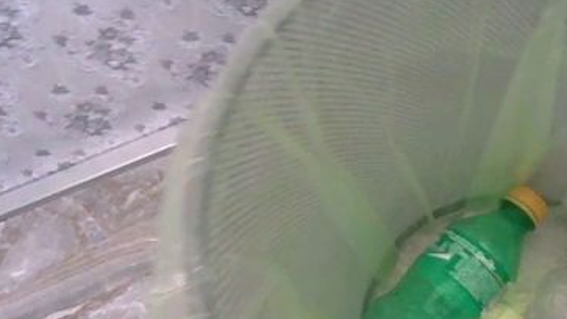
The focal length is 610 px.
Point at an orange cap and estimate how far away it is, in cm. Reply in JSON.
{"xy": [522, 196], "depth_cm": 43.7}
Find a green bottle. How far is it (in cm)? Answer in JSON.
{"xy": [466, 269], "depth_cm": 41.4}
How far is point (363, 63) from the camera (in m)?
0.26
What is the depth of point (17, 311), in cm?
52.0
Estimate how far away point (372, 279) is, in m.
0.45
